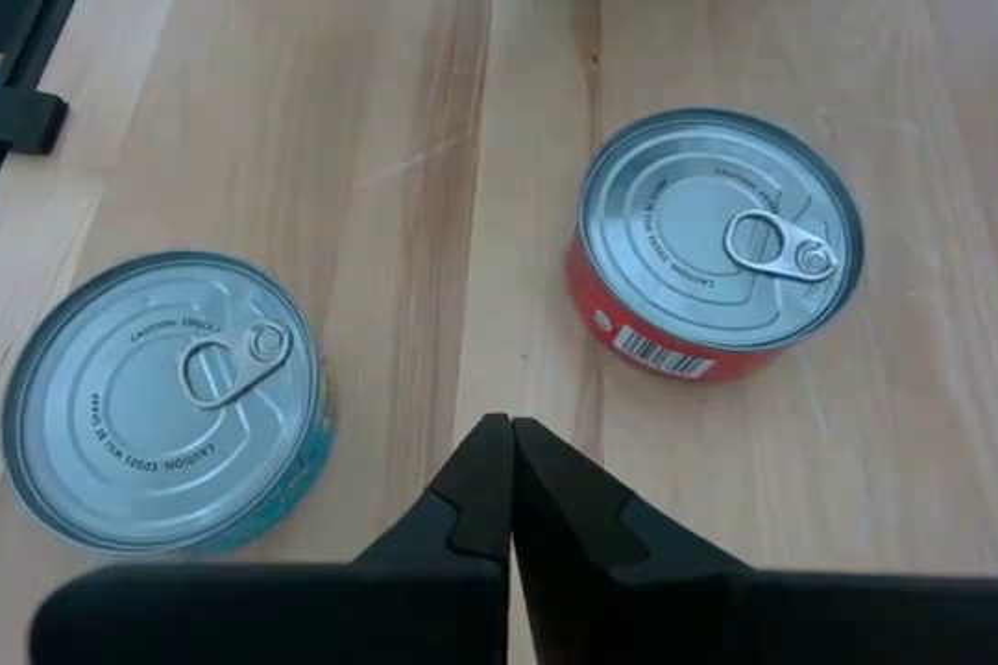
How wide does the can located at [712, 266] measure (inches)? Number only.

3.3

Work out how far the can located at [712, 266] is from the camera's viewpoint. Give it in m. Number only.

0.178

